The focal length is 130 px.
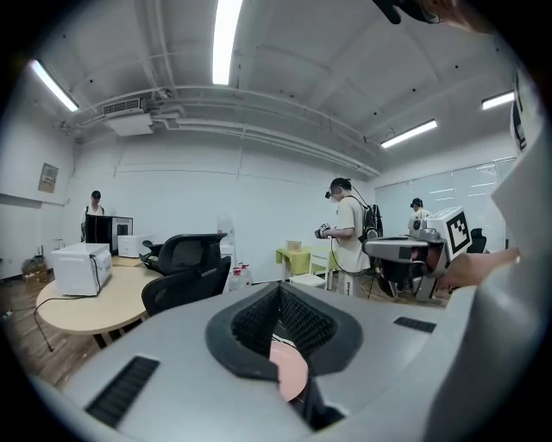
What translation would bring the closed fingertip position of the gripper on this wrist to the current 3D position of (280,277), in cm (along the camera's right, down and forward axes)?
(8.5, 108.0, 237.4)

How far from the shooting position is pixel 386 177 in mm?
3041

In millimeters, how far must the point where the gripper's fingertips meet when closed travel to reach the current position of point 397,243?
182

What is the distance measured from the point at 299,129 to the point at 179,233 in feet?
10.444

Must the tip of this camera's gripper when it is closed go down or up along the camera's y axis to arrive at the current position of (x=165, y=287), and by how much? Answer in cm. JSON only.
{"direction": "down", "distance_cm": 16.8}

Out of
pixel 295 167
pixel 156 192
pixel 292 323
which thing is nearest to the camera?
pixel 292 323

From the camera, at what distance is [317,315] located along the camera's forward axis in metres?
0.061

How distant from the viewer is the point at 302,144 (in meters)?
2.298

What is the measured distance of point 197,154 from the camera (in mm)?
2067

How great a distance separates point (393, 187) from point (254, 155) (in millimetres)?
3771

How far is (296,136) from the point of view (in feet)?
6.968

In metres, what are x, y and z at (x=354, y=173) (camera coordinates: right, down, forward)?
(2.385, -1.453, 3.468)

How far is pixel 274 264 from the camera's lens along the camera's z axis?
96.39 inches

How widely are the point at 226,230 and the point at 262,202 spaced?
84.2cm

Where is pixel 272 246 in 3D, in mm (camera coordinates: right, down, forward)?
(-59, 487, 2453)

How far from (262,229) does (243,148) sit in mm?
1658

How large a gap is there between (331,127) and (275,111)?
132.2cm

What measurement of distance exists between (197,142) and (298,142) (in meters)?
1.965

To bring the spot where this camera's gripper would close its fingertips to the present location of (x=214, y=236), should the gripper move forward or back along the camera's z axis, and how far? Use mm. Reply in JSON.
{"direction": "forward", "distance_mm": 391}

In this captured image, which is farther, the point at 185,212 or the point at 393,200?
the point at 393,200

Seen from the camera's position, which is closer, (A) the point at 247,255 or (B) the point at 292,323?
(B) the point at 292,323

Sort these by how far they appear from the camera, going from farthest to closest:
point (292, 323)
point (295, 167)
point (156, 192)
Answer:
point (295, 167) > point (156, 192) > point (292, 323)

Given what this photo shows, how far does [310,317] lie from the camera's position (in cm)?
6.6

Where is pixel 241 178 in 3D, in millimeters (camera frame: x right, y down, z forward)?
(-637, -799, 2324)

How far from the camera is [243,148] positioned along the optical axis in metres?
2.362

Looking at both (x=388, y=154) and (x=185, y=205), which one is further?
(x=388, y=154)

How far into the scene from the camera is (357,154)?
3.189m
